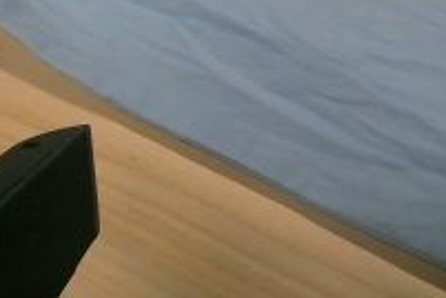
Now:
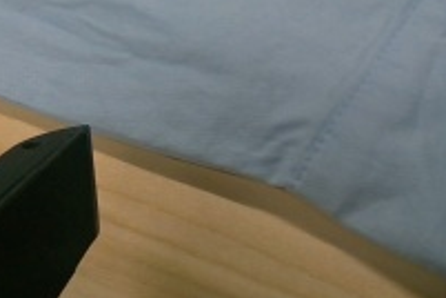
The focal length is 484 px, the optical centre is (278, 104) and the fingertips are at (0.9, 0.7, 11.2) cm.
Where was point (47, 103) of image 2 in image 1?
[322, 196]
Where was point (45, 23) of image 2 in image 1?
[316, 114]
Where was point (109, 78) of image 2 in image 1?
[391, 184]
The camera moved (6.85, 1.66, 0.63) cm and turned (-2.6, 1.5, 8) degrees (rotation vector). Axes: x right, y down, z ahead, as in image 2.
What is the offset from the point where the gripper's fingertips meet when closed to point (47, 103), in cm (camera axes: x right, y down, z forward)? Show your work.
Same point in image 1: (322, 196)
Lens distortion: small
Without the rotation = (322, 196) rotated by (2.6, -1.5, -8) degrees = (320, 167)
Parallax in x = 320 - 47 = 273 px
Pixels from centre = 320 - 278 = 42 px
Depth = (focal length * move right - pixels from centre * move ahead) / parallax = (484 * 6.85 - 42 * 0.63) / 273 = (3315.4 - 26.46) / 273 = 3288.94 / 273 = 12.0 cm
Right of the camera = (x - centre x) * depth / focal length = (47 - 278) * 12.0 / 484 = -5.7 cm
Down from the camera = (y - centre y) * depth / focal length = (103 - 104) * 12.0 / 484 = 0.0 cm
Offset = (right, down, depth) - fingertips = (-5.7, 0.0, 12.0) - (0.9, 0.7, 11.2) = (-6.6, -0.7, 0.8) cm
Between the fingers? no
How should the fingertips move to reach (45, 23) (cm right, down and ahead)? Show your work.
Same point in image 1: (316, 114)
Lens distortion: small
Without the rotation = (316, 114) rotated by (2.6, -1.5, -8) degrees = (303, 88)
Parallax in x = 303 - 45 = 258 px
Pixels from centre = 303 - 278 = 25 px
Depth = (focal length * move right - pixels from centre * move ahead) / parallax = (484 * 6.85 - 25 * 0.63) / 258 = (3315.4 - 15.75) / 258 = 3299.65 / 258 = 12.8 cm
Right of the camera = (x - centre x) * depth / focal length = (45 - 278) * 12.8 / 484 = -6.2 cm
Down from the camera = (y - centre y) * depth / focal length = (23 - 104) * 12.8 / 484 = -2.1 cm
Offset = (right, down, depth) - fingertips = (-6.2, -2.1, 12.8) - (0.9, 0.7, 11.2) = (-7.1, -2.8, 1.6) cm
Between the fingers? no
